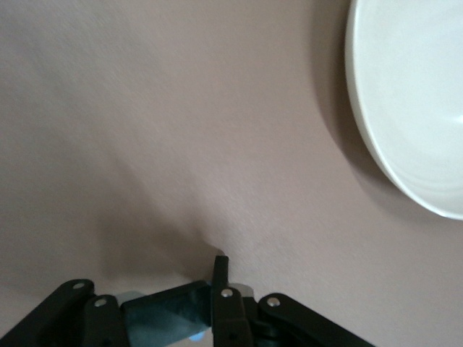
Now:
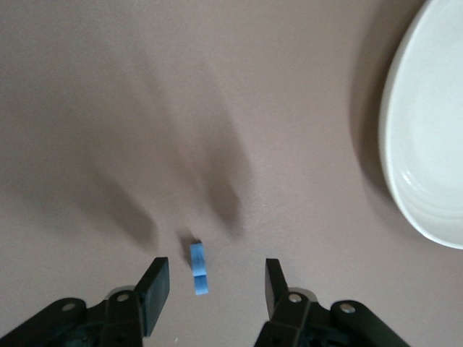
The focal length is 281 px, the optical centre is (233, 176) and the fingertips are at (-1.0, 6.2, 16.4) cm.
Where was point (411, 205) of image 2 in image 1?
[413, 185]
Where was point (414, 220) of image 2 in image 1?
[421, 198]
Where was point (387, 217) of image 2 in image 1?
[391, 205]
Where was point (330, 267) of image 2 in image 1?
[346, 276]
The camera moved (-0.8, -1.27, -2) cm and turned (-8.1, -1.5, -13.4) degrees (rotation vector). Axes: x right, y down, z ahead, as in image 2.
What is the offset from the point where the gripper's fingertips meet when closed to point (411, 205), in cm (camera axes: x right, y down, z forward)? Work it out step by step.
In image 1: (413, 185)
Lens distortion: small
Corrected for the turn = (413, 185) rotated by (8.1, 1.5, 13.4) degrees = (420, 188)
Parallax in y = 188 − 205 = -17 px
Pixels from centre = 188 − 176 = 12 px
Depth = (focal length × move down − pixels from centre × move ahead) / parallax = (281 × (-1.27) − 12 × (-2)) / (-17) = (-356.87 − (-24)) / (-17) = -332.87 / (-17) = 19.6 cm
Right of the camera ≈ 12.6 cm
Down from the camera ≈ 2.0 cm
From the fingertips = (right, down, depth) − fingertips = (12.6, 2.0, 19.6) − (-1.0, 6.2, 16.4) = (13.6, -4.2, 3.2) cm
Between the fingers? no
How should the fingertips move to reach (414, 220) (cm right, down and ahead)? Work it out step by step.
In image 1: (421, 198)
Lens distortion: small
Corrected for the turn = (421, 198) rotated by (8.1, 1.5, 13.4) degrees = (424, 203)
Parallax in y = 203 − 220 = -17 px
Pixels from centre = 203 − 176 = 27 px
Depth = (focal length × move down − pixels from centre × move ahead) / parallax = (281 × (-1.27) − 27 × (-2)) / (-17) = (-356.87 − (-54)) / (-17) = -302.87 / (-17) = 17.8 cm
Right of the camera = (x − centre x) × depth / focal length = (414 − 233) × 17.8 / 281 = 11.5 cm
Down from the camera = (y − centre y) × depth / focal length = (220 − 176) × 17.8 / 281 = 2.8 cm
From the fingertips = (right, down, depth) − fingertips = (11.5, 2.8, 17.8) − (-1.0, 6.2, 16.4) = (12.5, -3.4, 1.4) cm
Between the fingers? no
